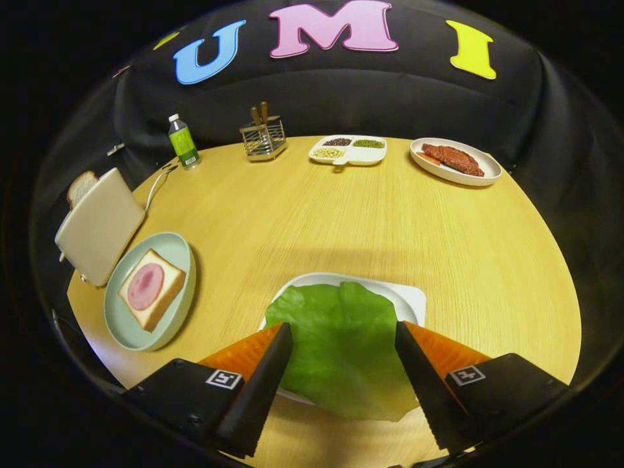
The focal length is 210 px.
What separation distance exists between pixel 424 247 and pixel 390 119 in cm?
48.9

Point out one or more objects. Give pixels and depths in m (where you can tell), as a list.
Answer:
- small bottle [183, 142]: 0.492 m
- pale green plate [119, 319]
- white tray [409, 299]: 0.176 m
- toaster [100, 224]
- wire holder [263, 138]
- bread slice [153, 288]

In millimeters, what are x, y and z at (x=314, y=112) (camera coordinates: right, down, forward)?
(-9, -412, 538)

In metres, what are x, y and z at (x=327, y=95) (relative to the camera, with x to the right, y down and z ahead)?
(0.024, -0.450, 0.483)

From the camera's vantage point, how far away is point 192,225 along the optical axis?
13.56 inches

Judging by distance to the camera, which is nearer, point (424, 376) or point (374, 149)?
point (424, 376)

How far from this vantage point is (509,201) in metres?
0.254

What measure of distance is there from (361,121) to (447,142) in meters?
0.256

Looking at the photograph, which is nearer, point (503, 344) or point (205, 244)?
point (503, 344)

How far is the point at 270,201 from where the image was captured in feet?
1.135

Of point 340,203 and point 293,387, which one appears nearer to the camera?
point 293,387

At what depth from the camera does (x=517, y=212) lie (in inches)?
9.17

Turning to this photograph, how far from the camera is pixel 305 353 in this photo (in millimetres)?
140

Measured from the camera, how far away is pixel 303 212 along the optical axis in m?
0.310

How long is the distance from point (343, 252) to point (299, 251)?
0.054m

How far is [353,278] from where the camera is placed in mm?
206

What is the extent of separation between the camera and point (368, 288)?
192 mm

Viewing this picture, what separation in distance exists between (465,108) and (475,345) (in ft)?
2.204
